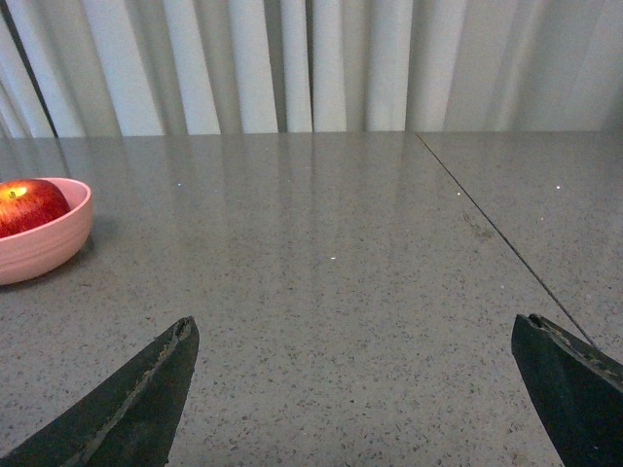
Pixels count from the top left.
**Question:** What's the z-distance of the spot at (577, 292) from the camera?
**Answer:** Roughly 0.305 m.

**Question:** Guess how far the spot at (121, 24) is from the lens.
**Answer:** Looks like 0.628 m.

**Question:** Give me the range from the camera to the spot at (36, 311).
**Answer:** Approximately 0.292 m.

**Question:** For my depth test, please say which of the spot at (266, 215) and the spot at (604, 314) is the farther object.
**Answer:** The spot at (266, 215) is the more distant one.

